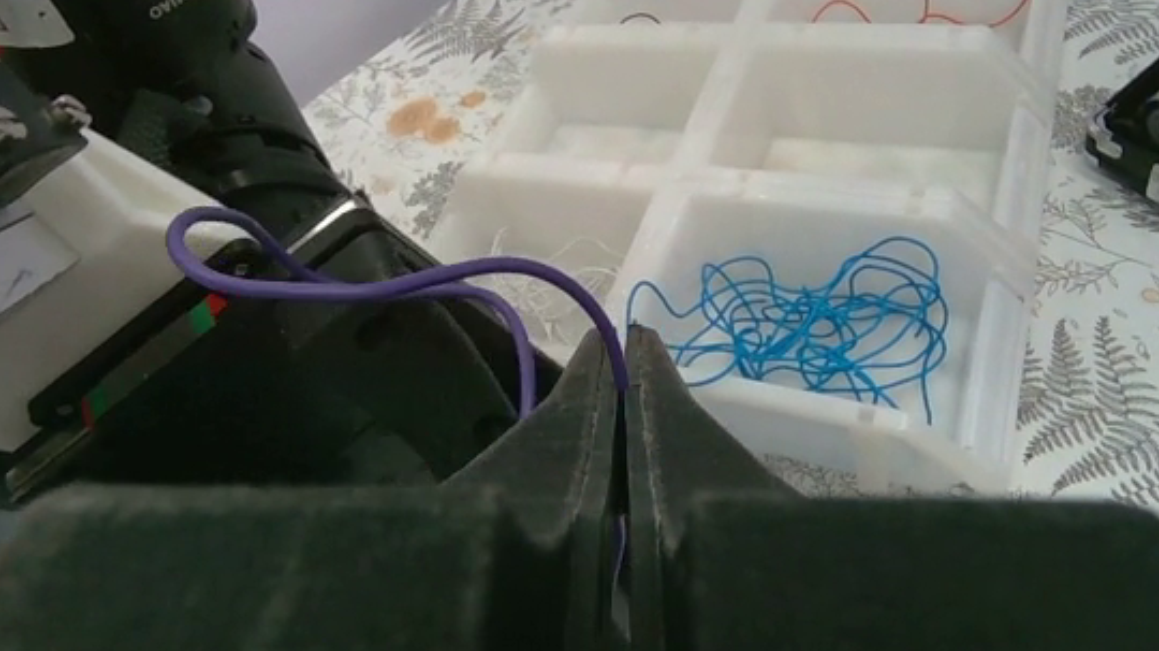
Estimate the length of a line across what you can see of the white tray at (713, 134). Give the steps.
Actual size ≈ 31.2 cm
Opposite edges: (485, 152), (1037, 218)
Size in the image = √((1037 - 485)² + (218 - 152)²) = 556 px
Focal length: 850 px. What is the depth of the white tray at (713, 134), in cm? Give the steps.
Distance = focal length × actual size / size in the image = 850 × 31.2 / 556 = 47.7 cm
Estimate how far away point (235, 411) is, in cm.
15.4
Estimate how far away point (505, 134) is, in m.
0.582
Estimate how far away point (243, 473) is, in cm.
16.0
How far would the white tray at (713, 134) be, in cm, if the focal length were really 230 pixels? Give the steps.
Distance = focal length × actual size / size in the image = 230 × 31.2 / 556 = 12.9 cm
